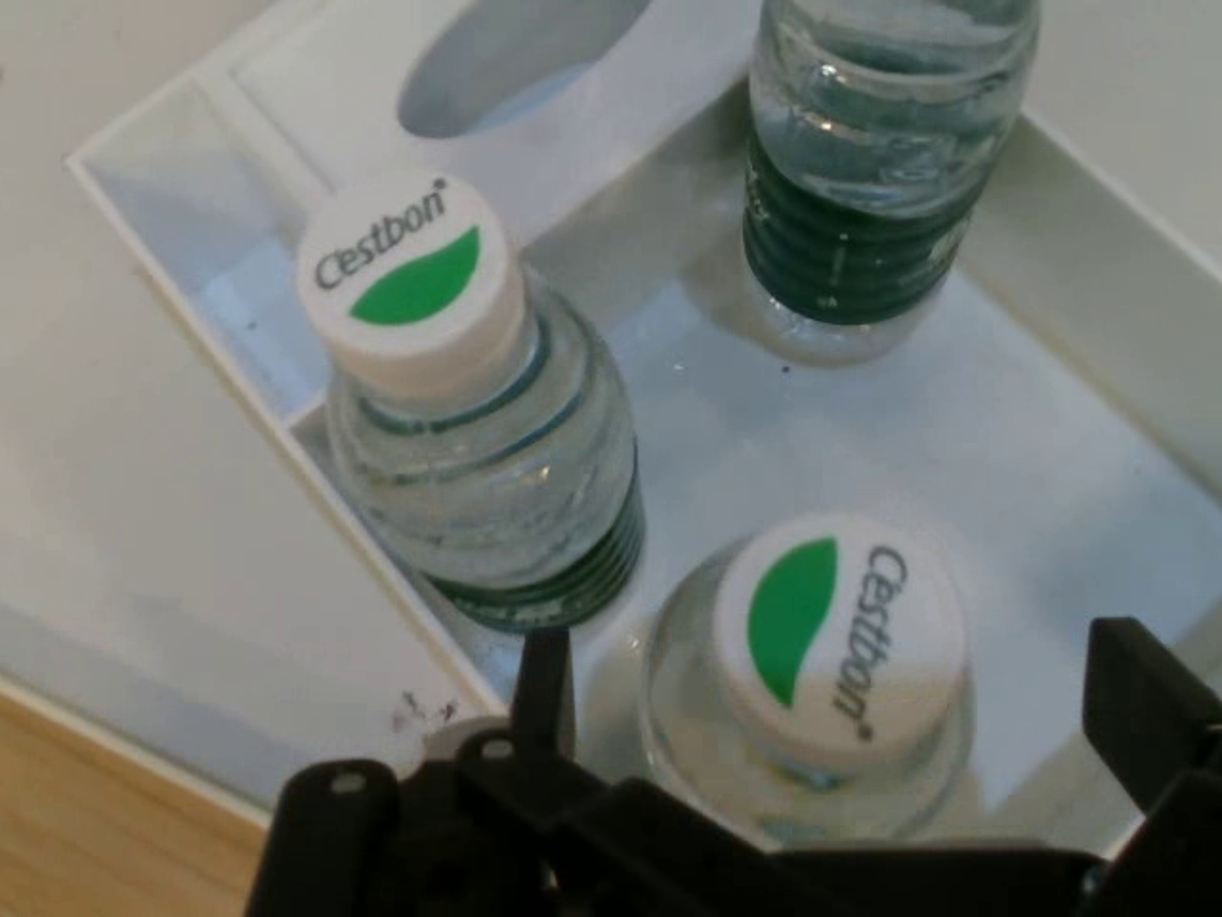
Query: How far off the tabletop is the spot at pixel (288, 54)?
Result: Measured up from the tabletop, the spot at pixel (288, 54) is at 8.1 centimetres.
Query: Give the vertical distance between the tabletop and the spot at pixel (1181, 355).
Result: Measured up from the tabletop, the spot at pixel (1181, 355) is at 3.9 centimetres.
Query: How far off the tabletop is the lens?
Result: The lens's height over the tabletop is 33.8 centimetres.
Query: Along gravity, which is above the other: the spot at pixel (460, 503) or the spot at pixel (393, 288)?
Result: Of the spot at pixel (460, 503) and the spot at pixel (393, 288), the spot at pixel (393, 288) is higher.
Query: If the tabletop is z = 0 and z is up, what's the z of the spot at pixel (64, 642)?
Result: Relative to the tabletop, the height of the spot at pixel (64, 642) is 0.0 centimetres.
